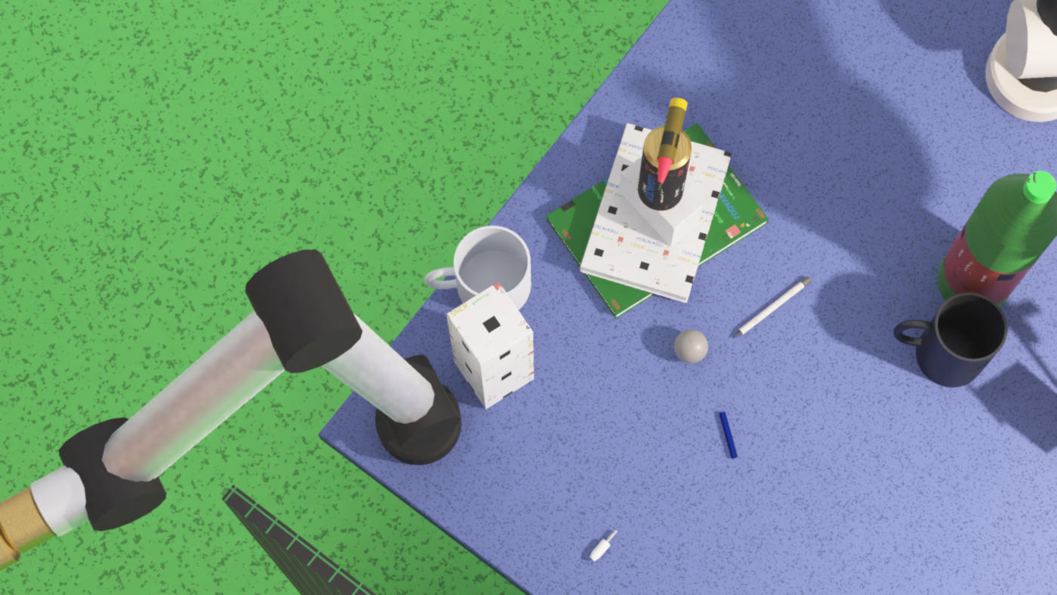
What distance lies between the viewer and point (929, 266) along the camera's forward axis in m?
2.17

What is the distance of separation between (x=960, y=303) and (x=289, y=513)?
4.260 ft

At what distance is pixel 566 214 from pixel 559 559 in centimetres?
41.7

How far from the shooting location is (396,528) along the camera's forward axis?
9.680 feet

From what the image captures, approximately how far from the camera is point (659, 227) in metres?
2.13

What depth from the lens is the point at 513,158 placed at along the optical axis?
315.0cm

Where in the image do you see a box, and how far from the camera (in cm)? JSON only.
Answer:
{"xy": [491, 345], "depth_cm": 194.8}

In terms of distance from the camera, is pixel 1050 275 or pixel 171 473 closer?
pixel 1050 275

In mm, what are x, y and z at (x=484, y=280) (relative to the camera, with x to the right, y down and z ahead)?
(-53, -20, 2170)

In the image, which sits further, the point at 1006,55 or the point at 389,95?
the point at 389,95

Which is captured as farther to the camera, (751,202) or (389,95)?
(389,95)

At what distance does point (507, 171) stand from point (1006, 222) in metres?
1.34

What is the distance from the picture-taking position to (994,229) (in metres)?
1.94

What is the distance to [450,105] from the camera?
3.18 meters

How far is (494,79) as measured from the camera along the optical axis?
319.7 cm

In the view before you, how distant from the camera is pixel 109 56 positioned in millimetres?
3217

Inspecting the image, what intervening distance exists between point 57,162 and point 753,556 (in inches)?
63.77

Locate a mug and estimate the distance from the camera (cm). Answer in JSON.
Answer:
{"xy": [962, 334], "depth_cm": 214.5}

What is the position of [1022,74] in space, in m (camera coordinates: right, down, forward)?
(0.580, -0.262, 2.126)
